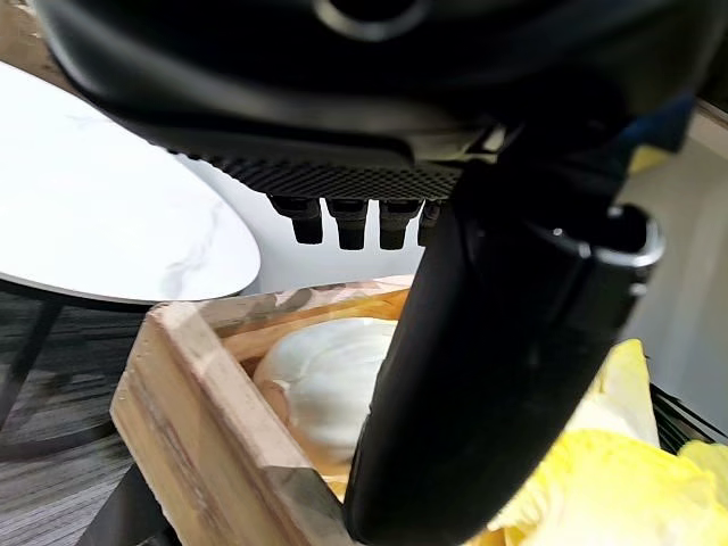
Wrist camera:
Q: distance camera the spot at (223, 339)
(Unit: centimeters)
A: Depth: 13.1 centimeters.
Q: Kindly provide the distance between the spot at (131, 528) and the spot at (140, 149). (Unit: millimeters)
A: Around 1057 millimeters.
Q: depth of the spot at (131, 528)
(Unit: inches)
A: Looks like 5.8 inches.
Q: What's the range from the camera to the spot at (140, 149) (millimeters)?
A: Looks like 924 millimeters.
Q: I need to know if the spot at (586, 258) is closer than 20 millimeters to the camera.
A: No
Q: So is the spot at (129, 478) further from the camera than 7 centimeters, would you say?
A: Yes
